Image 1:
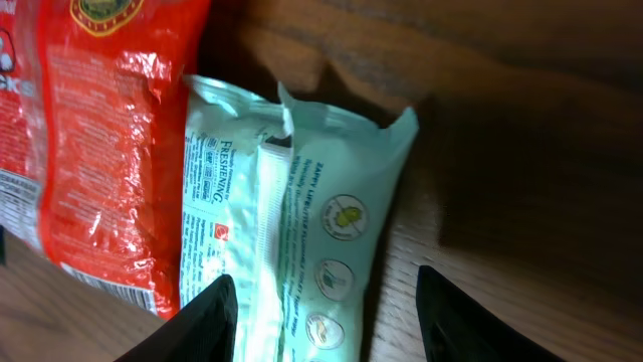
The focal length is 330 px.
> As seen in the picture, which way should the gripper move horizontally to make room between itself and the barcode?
Right
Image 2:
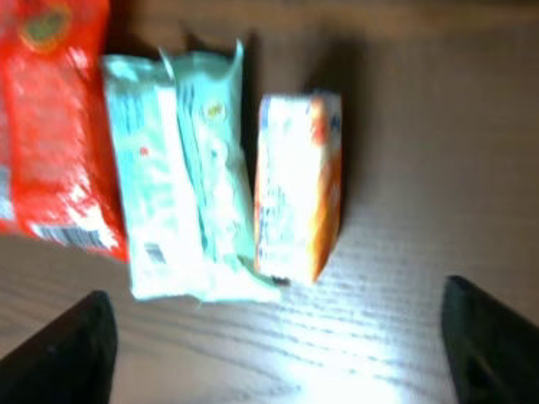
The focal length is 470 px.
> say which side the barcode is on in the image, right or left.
Left
